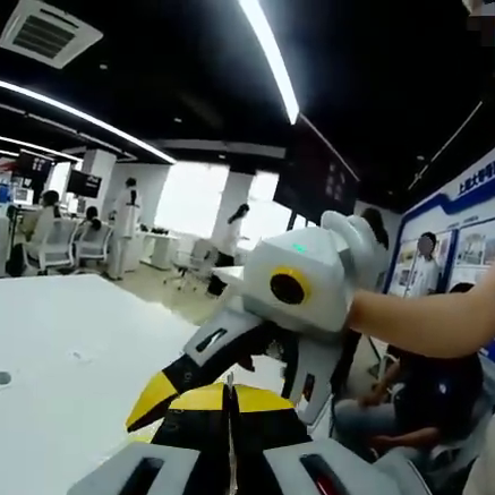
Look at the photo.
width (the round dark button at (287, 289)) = 2.3 cm
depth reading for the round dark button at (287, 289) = 13.7 cm
